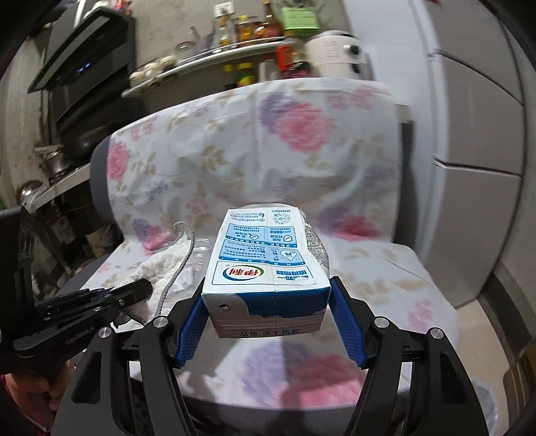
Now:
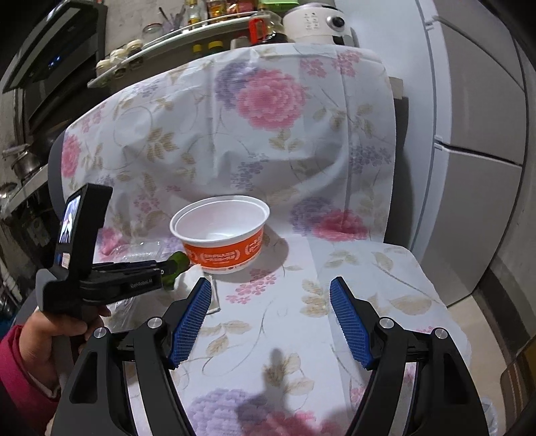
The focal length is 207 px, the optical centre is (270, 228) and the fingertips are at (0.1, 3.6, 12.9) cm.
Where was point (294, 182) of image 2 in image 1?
[321, 194]
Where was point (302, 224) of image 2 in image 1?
[326, 228]
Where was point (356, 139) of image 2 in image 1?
[370, 161]
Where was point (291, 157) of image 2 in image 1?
[319, 175]
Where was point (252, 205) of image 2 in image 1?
[288, 211]
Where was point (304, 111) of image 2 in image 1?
[330, 138]
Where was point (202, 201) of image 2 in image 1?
[247, 207]
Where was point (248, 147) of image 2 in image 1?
[287, 165]
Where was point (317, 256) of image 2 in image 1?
[338, 253]
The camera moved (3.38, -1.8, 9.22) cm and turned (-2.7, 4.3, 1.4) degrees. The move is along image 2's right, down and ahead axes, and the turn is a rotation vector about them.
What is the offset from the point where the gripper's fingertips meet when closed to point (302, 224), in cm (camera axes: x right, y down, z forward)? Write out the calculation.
Same point in image 1: (326, 228)
Lens distortion: small
With the camera's turn undone = (326, 228) rotated by (2.7, -4.3, -1.4) degrees = (310, 217)
Shift in x = 310 - 302 = 8 px, too small to triangulate
Estimated depth: about 36.9 cm
Right of the camera = (x - centre x) * depth / focal length = (302 - 270) * 36.9 / 207 = 5.7 cm
Down from the camera = (y - centre y) * depth / focal length = (224 - 228) * 36.9 / 207 = -0.7 cm
Offset = (right, down, depth) - fingertips = (5.7, -0.7, 36.9) - (0.1, 3.6, 12.9) = (5.6, -4.3, 24.0) cm
Between the fingers? no
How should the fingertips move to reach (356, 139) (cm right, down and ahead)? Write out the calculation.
Same point in image 1: (370, 161)
Lens distortion: too large to triangulate
Estimated depth: about 28.2 cm
Right of the camera: about 13.5 cm
Down from the camera: about -13.9 cm
Offset = (right, down, depth) - fingertips = (13.5, -13.9, 28.2) - (0.1, 3.6, 12.9) = (13.4, -17.5, 15.3) cm
Between the fingers? no
